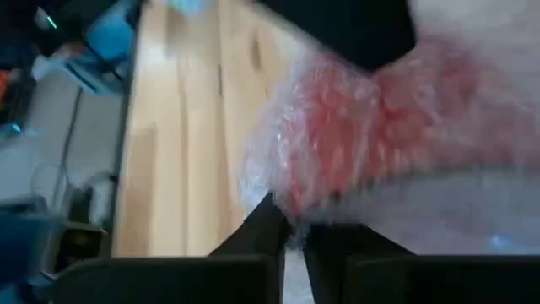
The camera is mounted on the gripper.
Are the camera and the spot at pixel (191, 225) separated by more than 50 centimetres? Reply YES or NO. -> NO
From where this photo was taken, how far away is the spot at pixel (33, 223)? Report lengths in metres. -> 0.226 metres
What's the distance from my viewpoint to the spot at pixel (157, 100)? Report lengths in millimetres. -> 323 millimetres
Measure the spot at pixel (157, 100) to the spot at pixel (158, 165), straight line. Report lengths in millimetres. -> 91 millimetres
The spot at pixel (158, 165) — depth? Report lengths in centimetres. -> 27.7 centimetres
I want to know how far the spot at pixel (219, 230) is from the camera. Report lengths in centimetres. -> 21.1 centimetres
